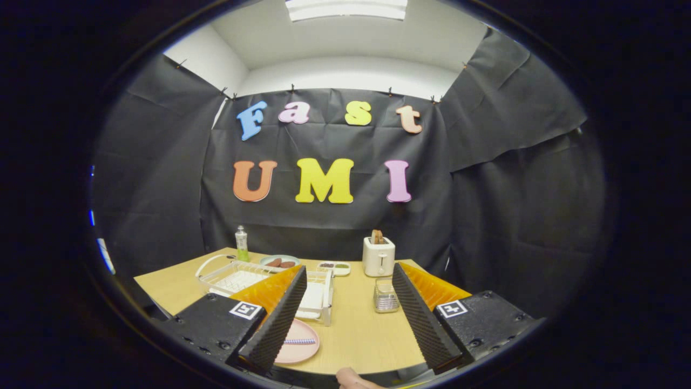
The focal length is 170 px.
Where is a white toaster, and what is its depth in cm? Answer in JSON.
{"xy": [378, 256], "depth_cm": 67.8}
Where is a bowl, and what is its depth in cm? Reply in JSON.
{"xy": [279, 261], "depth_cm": 75.9}
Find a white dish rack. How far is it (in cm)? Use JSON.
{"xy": [243, 278], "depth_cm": 49.4}
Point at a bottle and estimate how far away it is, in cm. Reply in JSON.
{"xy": [241, 244], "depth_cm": 70.5}
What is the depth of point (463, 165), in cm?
93.4
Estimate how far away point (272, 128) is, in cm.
104.3
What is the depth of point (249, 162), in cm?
101.3
